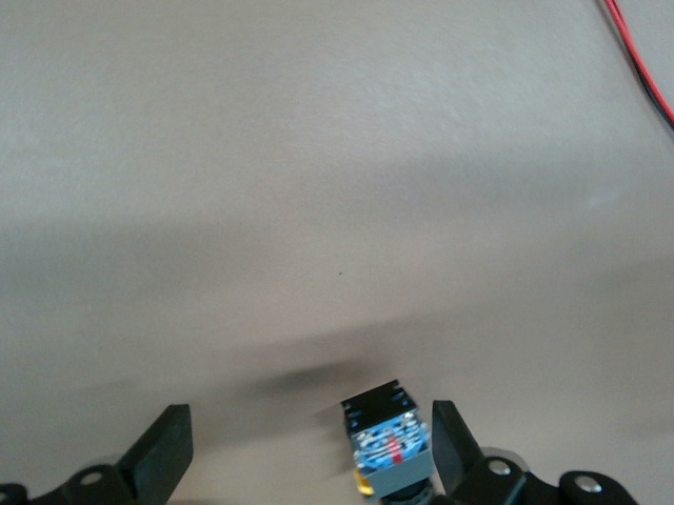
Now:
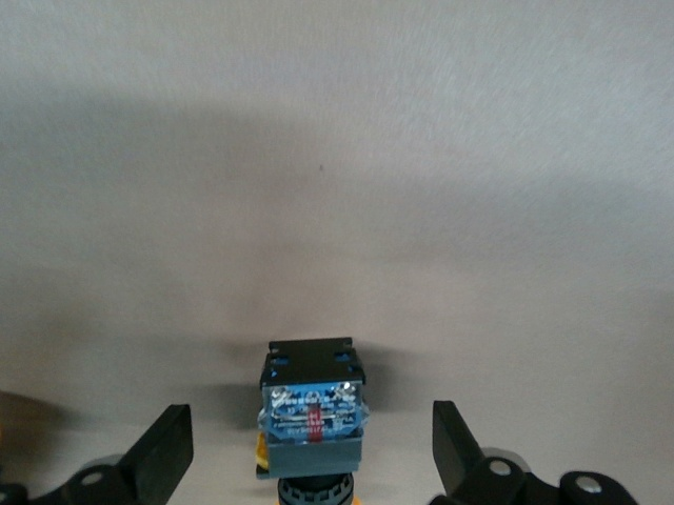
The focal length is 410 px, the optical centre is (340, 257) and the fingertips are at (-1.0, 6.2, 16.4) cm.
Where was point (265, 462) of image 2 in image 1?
[368, 489]
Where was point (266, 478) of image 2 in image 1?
[372, 500]
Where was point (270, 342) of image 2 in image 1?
[341, 402]
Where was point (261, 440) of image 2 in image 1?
[360, 474]
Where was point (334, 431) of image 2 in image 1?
[408, 450]
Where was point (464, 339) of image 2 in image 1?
[476, 351]
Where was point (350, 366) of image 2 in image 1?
[404, 401]
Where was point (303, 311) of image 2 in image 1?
[357, 372]
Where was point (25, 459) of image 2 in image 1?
out of view
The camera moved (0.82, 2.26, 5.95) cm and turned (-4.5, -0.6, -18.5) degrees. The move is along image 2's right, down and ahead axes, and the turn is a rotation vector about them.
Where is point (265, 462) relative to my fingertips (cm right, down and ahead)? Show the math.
Same point in image 1: (368, 489)
Lens distortion: small
Without the rotation = (368, 489) rotated by (4.5, 0.6, 18.5) degrees = (304, 446)
Shift in x = 304 - 265 = 39 px
Pixels from centre = 304 - 340 = -36 px
Depth = (focal length · move right - pixels from centre · move ahead) / shift = (410 · 0.82 - (-36) · 5.95) / 39 = (336.2 - (-214.2)) / 39 = 550.4 / 39 = 14.1 cm
Right of the camera = (x - centre x) · depth / focal length = (265 - 340) · 14.1 / 410 = -2.6 cm
Down from the camera = (y - centre y) · depth / focal length = (462 - 257) · 14.1 / 410 = 7.0 cm
Offset = (right, down, depth) - fingertips = (-2.6, 7.0, 14.1) - (-1.0, 6.2, 16.4) = (-1.6, 0.8, -2.3) cm
Between the fingers? yes
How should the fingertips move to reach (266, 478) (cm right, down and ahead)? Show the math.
Same point in image 1: (372, 500)
Lens distortion: small
Without the rotation = (372, 500) rotated by (4.5, 0.6, 18.5) degrees = (304, 457)
Shift in x = 304 - 266 = 38 px
Pixels from centre = 304 - 340 = -36 px
Depth = (focal length · move right - pixels from centre · move ahead) / shift = (410 · 0.82 - (-36) · 5.95) / 38 = (336.2 - (-214.2)) / 38 = 550.4 / 38 = 14.5 cm
Right of the camera = (x - centre x) · depth / focal length = (266 - 340) · 14.5 / 410 = -2.6 cm
Down from the camera = (y - centre y) · depth / focal length = (478 - 257) · 14.5 / 410 = 7.8 cm
Offset = (right, down, depth) - fingertips = (-2.6, 7.8, 14.5) - (-1.0, 6.2, 16.4) = (-1.6, 1.6, -1.9) cm
Between the fingers? maybe
